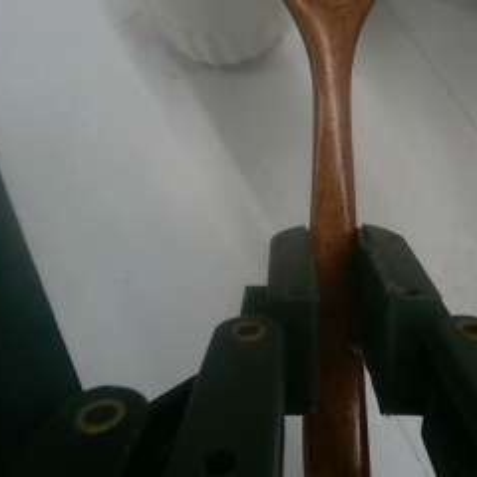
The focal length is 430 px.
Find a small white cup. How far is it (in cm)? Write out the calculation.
Location: (223, 32)
Edges: (163, 32), (281, 32)
Span in the image = 281 - 163 = 118 px
True span ≈ 5.2 cm
Depth = focal length · true span / span in the image = 430 · 5.2 / 118 = 18.9 cm
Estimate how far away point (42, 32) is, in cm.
21.7
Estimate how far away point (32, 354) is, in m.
0.242
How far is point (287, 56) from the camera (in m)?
0.205
